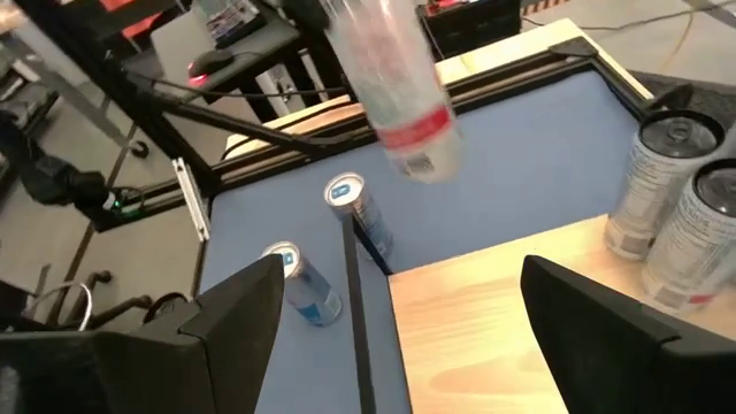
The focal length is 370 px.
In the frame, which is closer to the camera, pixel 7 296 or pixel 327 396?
pixel 327 396

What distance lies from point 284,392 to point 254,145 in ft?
1.64

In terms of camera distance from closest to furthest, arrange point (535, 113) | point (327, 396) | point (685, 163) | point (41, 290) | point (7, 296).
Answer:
point (685, 163) < point (327, 396) < point (535, 113) < point (7, 296) < point (41, 290)

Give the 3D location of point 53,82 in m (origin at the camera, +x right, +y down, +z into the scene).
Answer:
(-1.822, -0.725, 2.109)

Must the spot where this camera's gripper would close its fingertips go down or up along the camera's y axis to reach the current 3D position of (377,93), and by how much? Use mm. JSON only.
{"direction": "up", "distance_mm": 101}

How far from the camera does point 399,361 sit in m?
0.44

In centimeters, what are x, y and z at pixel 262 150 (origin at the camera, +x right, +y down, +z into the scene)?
(-22.0, -11.9, 75.2)

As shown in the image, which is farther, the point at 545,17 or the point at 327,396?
the point at 545,17

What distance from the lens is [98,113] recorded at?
231.7cm

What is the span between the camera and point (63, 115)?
340.6 cm

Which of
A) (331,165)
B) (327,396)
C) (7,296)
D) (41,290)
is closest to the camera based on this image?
(327,396)

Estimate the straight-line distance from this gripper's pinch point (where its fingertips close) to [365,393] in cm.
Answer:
18.5

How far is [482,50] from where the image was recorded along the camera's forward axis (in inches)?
29.73

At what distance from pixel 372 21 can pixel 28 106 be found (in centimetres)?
430.7

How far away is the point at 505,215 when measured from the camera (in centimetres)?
51.4

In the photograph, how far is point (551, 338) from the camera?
9.1 cm

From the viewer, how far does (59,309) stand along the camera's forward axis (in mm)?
1835

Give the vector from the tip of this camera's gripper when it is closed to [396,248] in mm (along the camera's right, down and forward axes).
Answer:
(24, 39, 427)

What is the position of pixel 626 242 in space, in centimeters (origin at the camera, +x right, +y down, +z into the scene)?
(25.7, 3.3, 37.3)

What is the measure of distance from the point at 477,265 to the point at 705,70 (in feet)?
6.21

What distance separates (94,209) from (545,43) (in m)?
0.93

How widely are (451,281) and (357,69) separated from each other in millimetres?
273

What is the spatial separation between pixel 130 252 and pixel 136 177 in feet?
2.04

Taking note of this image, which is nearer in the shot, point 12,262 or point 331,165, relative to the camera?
point 331,165

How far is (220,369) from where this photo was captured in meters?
0.07

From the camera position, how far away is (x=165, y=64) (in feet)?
3.42

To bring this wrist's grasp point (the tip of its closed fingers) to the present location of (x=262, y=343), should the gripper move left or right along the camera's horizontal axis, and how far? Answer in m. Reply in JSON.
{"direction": "left", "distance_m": 0.036}
